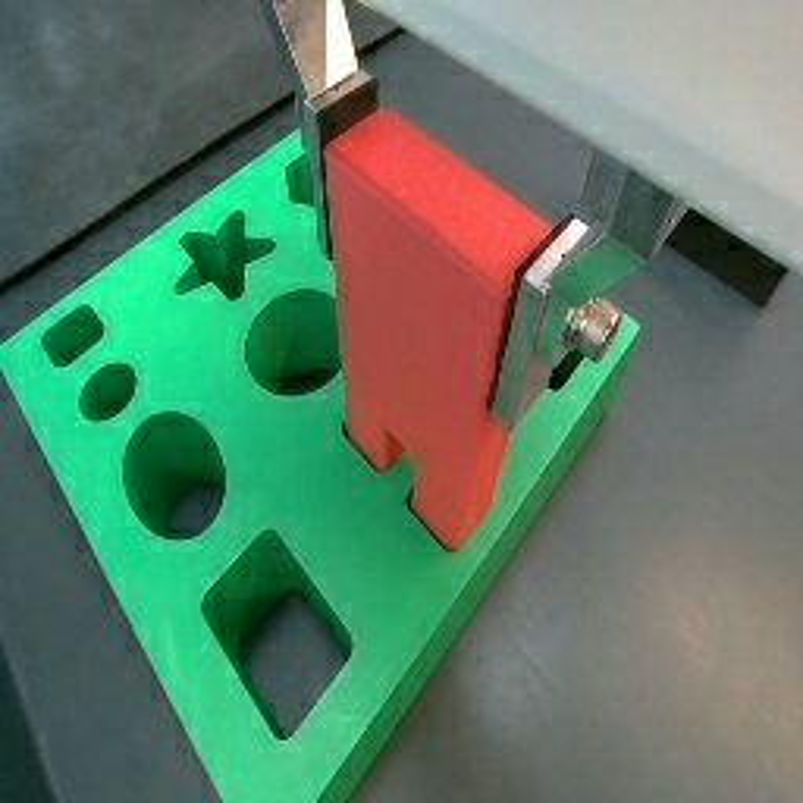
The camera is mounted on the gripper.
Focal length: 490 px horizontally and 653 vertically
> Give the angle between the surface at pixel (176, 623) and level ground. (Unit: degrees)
approximately 2°
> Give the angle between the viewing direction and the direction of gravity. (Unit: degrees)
approximately 36°
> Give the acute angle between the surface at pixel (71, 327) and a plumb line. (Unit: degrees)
approximately 7°
